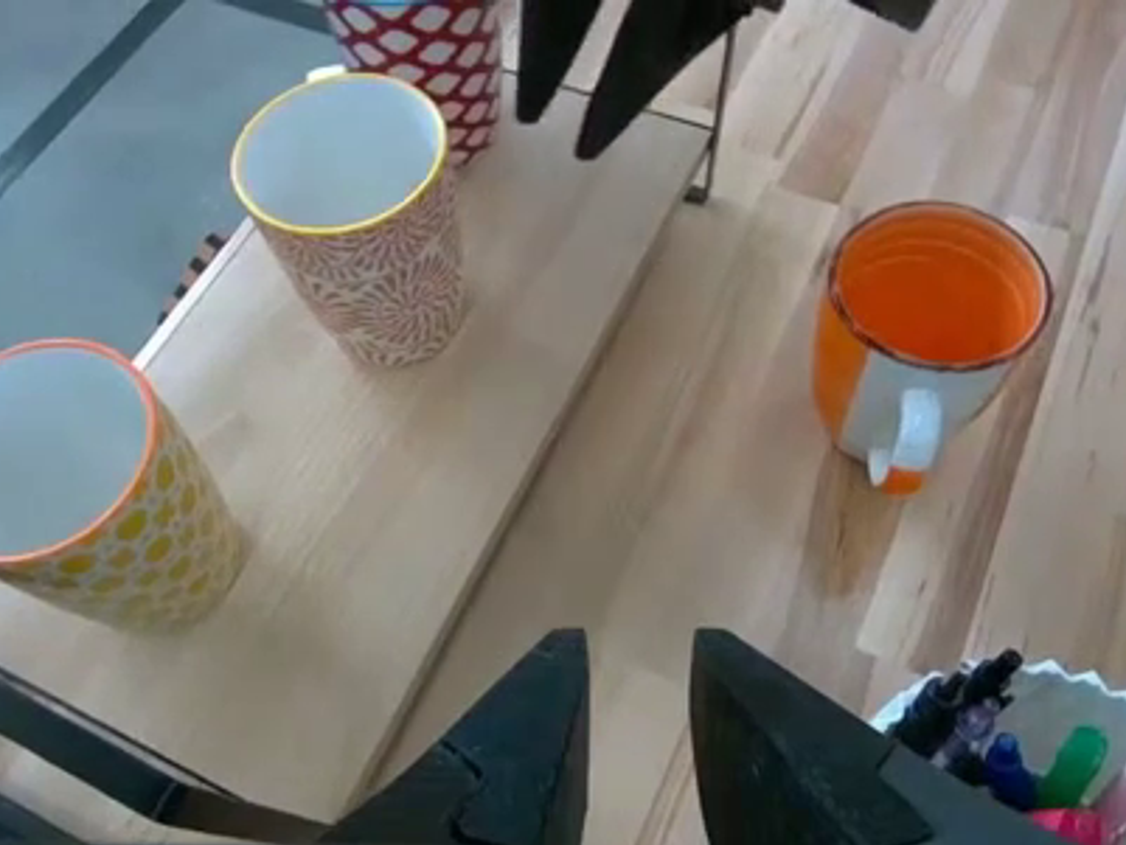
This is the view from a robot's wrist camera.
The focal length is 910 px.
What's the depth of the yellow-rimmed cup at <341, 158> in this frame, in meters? Around 0.382 meters.
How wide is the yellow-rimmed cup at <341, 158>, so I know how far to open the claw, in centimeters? Close to 7.4 centimeters.
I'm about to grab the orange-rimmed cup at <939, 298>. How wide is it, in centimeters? Approximately 8.2 centimeters.
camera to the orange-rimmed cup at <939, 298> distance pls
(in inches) I'd say 15.8 inches.
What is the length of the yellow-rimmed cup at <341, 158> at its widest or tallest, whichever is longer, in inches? Roughly 4.7 inches.
